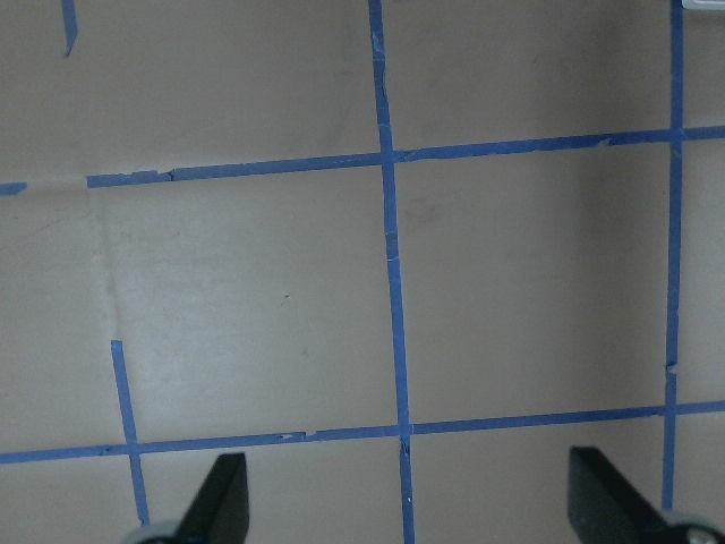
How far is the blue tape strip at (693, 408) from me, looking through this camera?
18.7 inches
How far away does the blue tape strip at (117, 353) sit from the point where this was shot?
18.3 inches
